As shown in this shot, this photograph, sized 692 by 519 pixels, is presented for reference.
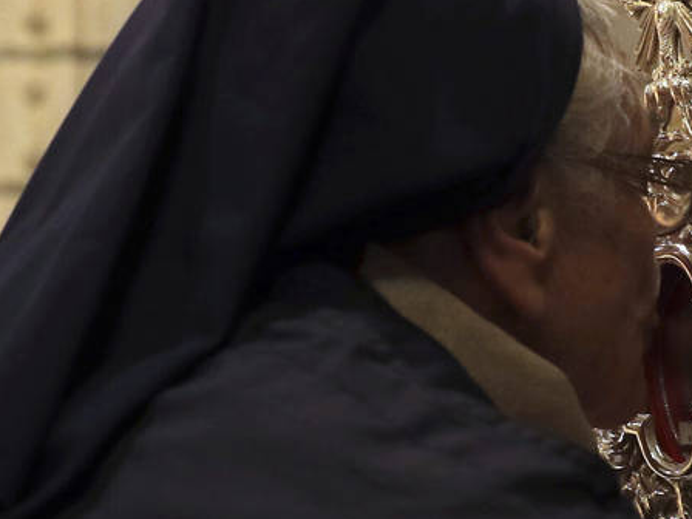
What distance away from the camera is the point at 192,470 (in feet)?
7.11

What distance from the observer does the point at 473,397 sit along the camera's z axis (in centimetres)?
230

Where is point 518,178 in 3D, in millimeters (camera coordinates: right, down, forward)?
(105, -49, 2505)

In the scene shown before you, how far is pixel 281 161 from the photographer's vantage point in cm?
230

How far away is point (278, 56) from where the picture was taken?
92.6 inches

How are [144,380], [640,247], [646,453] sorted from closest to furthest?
1. [144,380]
2. [640,247]
3. [646,453]

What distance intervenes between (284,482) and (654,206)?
56.8 inches

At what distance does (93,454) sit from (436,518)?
22 cm

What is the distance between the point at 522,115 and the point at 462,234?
9 cm

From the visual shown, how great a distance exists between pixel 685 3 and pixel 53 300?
1.62 m

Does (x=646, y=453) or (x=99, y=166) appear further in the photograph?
(x=646, y=453)

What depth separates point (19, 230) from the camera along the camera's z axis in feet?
8.06

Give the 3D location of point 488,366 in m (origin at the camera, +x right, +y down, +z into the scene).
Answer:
(0.09, 0.06, 2.46)

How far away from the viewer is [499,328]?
100.0 inches

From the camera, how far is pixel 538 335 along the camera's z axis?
263 centimetres

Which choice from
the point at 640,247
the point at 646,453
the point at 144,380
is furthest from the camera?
the point at 646,453

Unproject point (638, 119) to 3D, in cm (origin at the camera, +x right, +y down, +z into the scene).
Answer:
(20, -9, 278)

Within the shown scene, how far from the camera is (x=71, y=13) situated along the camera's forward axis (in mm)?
8212

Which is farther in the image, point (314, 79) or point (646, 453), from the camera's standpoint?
point (646, 453)

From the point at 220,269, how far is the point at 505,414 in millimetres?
214

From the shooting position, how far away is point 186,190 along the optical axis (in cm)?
235

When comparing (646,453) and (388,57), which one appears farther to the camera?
(646,453)
